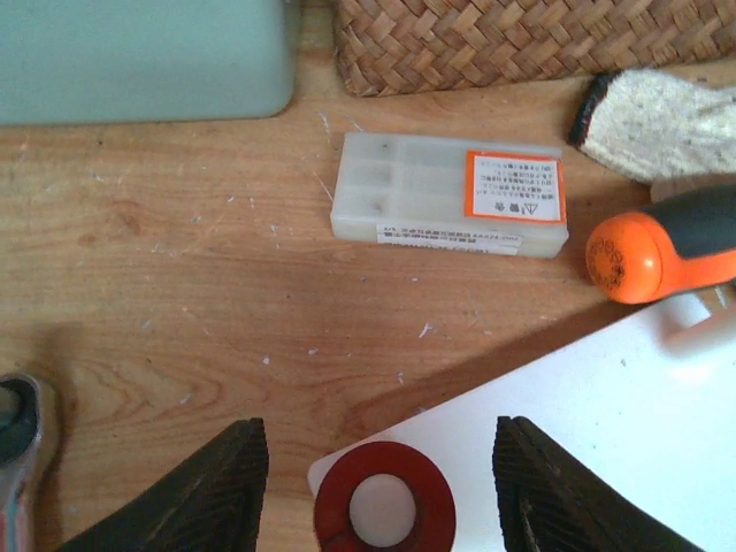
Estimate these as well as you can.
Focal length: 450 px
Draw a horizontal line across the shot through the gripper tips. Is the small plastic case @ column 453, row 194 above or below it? above
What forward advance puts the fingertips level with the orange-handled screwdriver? 6.9 cm
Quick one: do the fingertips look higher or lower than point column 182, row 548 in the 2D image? higher
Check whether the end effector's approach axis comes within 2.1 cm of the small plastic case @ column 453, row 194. nope
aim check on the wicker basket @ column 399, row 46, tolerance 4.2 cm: nope
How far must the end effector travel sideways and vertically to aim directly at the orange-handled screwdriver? right by 9.3 cm, up by 1.6 cm
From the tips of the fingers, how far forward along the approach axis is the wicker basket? 15.5 cm
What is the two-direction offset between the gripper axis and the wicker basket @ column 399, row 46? right by 0.8 cm, up by 8.0 cm
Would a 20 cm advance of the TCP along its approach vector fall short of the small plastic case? nope
